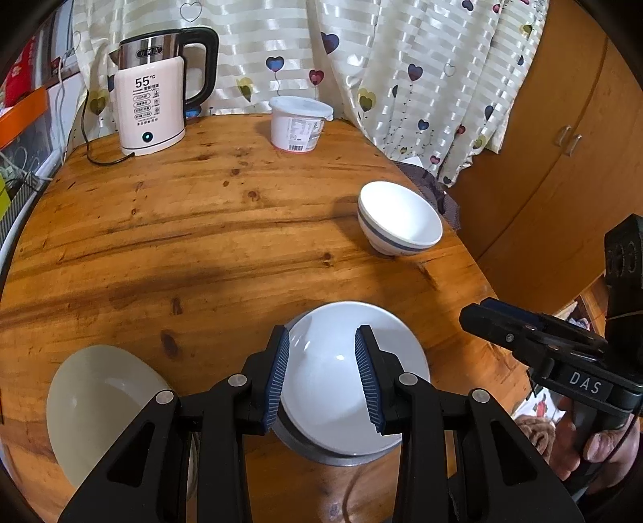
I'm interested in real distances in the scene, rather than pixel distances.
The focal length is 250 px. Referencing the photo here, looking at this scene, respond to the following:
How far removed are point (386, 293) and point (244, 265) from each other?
16.2 centimetres

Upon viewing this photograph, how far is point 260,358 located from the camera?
94 millimetres

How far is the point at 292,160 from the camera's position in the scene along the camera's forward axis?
40.3 centimetres

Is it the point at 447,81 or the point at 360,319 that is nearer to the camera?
the point at 360,319

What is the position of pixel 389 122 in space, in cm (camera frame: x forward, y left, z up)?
(65.7, -21.9, 46.1)

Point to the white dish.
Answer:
(349, 378)

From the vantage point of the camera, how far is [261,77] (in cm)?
47.8

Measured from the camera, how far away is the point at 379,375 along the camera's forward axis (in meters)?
0.081

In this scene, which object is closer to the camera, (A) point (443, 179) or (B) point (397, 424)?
(B) point (397, 424)

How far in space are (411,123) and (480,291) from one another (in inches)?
29.05

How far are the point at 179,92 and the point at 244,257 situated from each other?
1.175 feet

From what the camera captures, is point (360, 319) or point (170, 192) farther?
point (170, 192)

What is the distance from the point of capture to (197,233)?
0.866 ft

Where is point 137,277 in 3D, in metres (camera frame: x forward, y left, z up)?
(0.212, 0.195, -0.009)

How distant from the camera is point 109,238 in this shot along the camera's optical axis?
0.226m

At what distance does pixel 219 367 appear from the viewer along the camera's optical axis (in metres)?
0.188

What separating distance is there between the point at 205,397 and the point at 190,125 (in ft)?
1.887

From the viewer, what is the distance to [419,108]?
70.7 cm
